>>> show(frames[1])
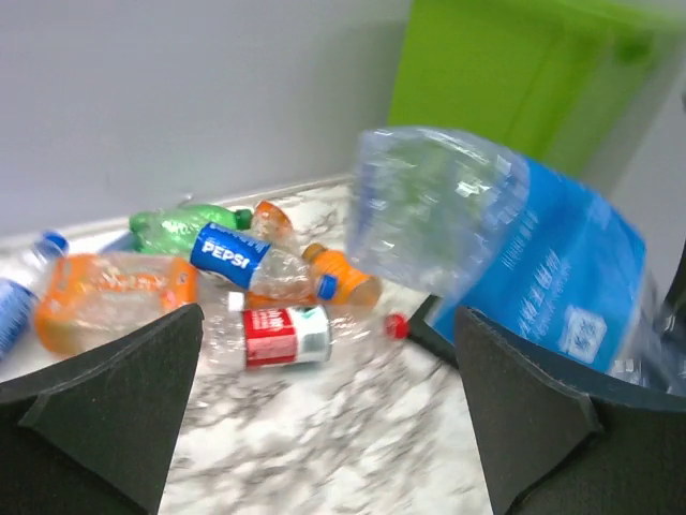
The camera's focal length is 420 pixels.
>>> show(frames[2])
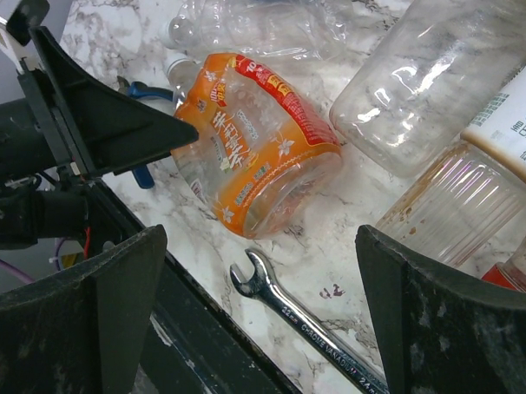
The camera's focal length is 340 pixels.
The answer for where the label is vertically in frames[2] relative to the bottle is down.
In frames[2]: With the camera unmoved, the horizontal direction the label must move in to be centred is left.
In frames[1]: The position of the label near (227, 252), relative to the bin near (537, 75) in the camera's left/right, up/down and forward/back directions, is 34.2cm to the left, 19.5cm down and 0.4cm forward.
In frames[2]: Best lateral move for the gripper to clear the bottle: left.
